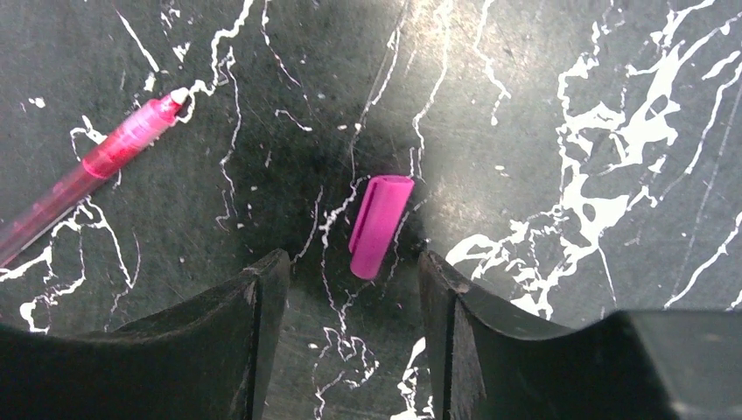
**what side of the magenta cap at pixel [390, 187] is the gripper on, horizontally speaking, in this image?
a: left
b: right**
a: left

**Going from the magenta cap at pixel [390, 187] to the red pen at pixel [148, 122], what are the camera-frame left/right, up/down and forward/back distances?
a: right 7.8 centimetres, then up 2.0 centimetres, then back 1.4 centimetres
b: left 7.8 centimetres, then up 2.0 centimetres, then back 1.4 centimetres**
b: left 7.8 centimetres, then up 2.0 centimetres, then back 1.4 centimetres

